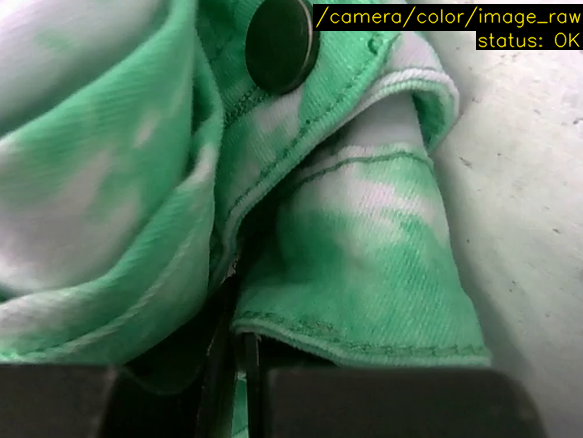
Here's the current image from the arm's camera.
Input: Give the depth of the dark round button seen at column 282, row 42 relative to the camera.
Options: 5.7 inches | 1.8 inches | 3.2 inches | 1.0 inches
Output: 3.2 inches
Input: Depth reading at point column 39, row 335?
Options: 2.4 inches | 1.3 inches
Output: 2.4 inches
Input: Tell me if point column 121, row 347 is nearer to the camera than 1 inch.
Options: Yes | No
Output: No
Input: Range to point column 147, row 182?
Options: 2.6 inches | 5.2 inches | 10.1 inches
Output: 2.6 inches
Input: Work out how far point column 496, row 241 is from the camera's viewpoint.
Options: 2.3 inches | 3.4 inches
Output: 3.4 inches
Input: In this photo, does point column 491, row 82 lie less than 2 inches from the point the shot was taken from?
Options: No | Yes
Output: No
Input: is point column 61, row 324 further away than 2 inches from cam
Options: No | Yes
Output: Yes
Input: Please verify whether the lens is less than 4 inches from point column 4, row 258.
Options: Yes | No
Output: Yes
